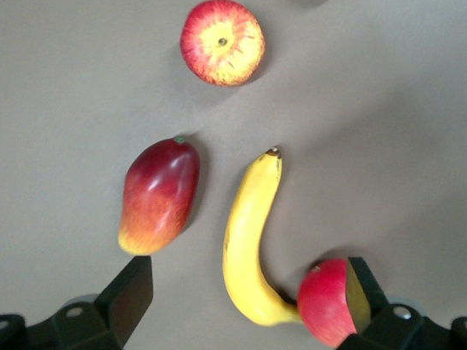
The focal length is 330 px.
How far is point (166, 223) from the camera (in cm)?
30.9
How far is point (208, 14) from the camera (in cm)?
27.1
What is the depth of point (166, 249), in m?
0.363
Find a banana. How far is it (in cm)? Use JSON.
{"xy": [253, 295], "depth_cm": 33.0}
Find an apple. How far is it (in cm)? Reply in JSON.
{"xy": [222, 43], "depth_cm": 27.5}
